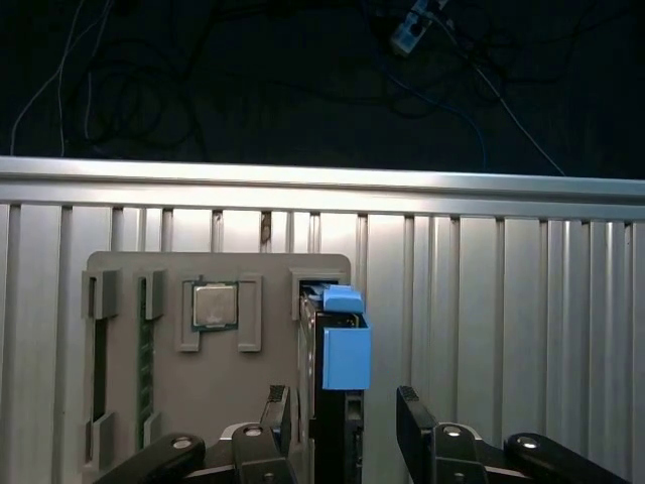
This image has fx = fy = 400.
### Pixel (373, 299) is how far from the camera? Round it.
Depth: 33 cm.

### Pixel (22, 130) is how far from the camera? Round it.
Depth: 113 cm.

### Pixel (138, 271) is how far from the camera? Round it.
Depth: 29 cm.

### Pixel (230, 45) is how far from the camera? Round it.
Depth: 116 cm.

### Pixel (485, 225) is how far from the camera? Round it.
Depth: 34 cm.

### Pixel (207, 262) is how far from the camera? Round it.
Depth: 32 cm.

